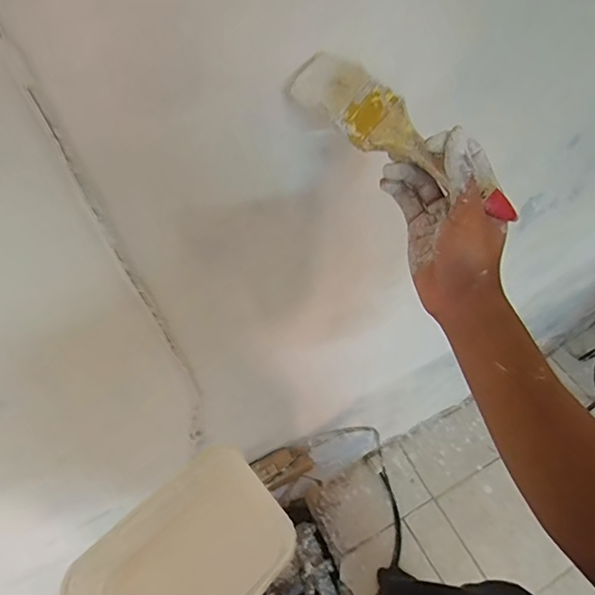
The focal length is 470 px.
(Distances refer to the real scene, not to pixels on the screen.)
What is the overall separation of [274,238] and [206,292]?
93mm

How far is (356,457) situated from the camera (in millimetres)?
1271

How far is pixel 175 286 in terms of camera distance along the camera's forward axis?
0.462m

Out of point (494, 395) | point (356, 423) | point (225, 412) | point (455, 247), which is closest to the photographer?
point (455, 247)

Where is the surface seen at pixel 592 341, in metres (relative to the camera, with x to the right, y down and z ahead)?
(0.921, 0.138, 1.476)

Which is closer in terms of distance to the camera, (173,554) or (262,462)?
(173,554)

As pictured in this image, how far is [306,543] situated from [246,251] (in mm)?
838

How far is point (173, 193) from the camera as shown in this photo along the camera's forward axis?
39.2cm

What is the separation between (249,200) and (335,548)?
41.18 inches

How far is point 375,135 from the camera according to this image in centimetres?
33.0

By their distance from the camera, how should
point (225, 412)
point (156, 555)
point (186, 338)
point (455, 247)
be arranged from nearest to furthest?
point (455, 247) < point (156, 555) < point (186, 338) < point (225, 412)

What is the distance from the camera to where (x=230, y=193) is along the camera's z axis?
41.1cm

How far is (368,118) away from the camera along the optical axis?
0.332 m

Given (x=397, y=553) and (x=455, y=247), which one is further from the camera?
(x=397, y=553)

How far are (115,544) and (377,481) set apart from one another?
95.3 cm

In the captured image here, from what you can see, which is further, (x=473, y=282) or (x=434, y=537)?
(x=434, y=537)

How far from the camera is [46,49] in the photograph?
0.896ft

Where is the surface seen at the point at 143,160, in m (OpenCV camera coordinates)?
(-0.117, -0.104, 0.359)

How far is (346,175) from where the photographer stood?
44.0cm

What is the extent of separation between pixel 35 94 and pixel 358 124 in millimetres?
204

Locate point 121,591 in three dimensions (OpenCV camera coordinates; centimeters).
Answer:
(-14.4, 24.1, 38.8)

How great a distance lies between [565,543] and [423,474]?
0.953 meters

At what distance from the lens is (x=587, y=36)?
0.744 metres
